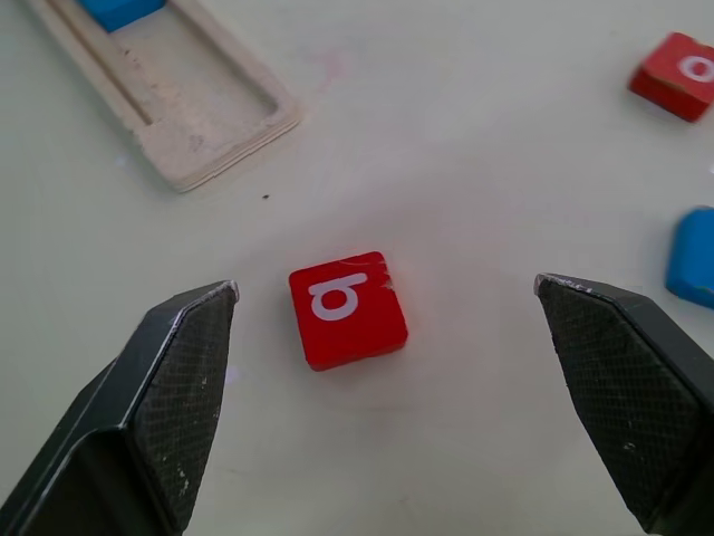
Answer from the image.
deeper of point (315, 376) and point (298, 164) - point (298, 164)
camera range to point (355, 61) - 19cm
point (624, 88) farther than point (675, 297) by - 4cm
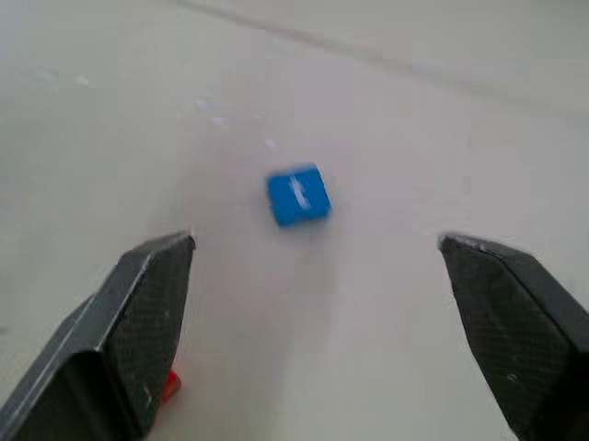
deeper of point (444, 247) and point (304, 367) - point (304, 367)
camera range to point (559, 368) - 6cm
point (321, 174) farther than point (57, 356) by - 17cm
